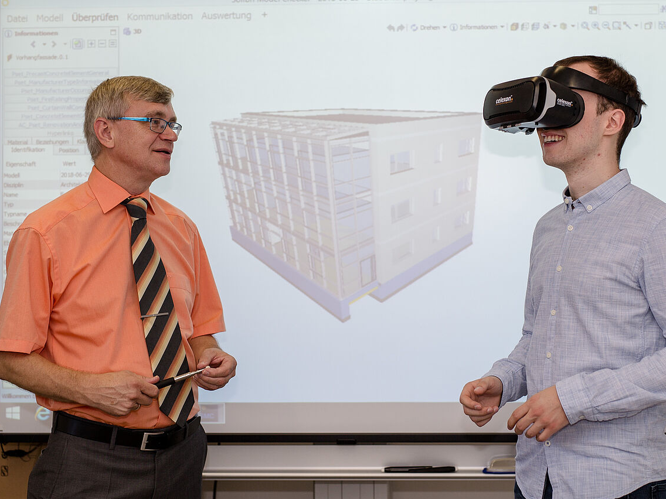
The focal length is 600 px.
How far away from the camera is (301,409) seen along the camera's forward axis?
209cm

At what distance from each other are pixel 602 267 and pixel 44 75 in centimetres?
197

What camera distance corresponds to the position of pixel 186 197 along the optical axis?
217 cm

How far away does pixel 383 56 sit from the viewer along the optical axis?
6.91 feet

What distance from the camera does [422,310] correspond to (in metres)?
2.10

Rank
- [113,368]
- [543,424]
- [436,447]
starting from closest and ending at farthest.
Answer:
[543,424], [113,368], [436,447]

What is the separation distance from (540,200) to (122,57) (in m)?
1.57

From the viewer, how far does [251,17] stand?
213 cm

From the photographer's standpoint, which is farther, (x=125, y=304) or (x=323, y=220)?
(x=323, y=220)

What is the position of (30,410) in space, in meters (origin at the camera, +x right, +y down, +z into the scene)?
(-1.06, 0.56, 2.15)

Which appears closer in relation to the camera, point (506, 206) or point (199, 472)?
point (199, 472)

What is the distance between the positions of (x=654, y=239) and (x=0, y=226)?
2.08 metres

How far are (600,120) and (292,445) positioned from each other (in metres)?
1.46

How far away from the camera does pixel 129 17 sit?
2.16 meters

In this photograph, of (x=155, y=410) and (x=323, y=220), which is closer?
(x=155, y=410)

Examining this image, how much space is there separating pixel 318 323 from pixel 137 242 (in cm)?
77

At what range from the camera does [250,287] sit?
215 centimetres

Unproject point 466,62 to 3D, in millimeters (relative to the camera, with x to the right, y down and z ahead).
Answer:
(473, -659, 2089)

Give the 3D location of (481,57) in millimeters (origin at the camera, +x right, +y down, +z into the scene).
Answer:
(524, -677, 2083)

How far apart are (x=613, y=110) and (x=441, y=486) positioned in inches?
66.0

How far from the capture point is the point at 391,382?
2.08 metres

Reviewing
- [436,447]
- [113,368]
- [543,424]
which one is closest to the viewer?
[543,424]

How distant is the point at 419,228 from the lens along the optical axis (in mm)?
2100
